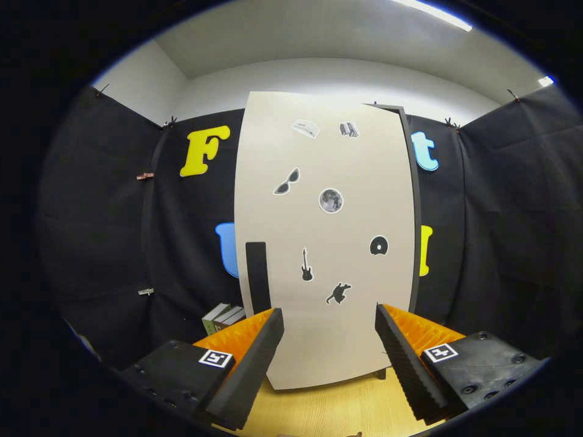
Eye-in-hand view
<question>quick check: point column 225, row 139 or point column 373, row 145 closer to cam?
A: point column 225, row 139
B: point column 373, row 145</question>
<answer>B: point column 373, row 145</answer>
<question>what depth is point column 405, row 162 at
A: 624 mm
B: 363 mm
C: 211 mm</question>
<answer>B: 363 mm</answer>
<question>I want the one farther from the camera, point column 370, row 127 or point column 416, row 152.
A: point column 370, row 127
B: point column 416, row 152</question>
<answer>B: point column 416, row 152</answer>
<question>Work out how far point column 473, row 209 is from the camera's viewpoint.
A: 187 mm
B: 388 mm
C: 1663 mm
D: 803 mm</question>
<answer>D: 803 mm</answer>
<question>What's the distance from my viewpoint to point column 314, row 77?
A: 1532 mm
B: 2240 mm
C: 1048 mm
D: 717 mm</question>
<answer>C: 1048 mm</answer>
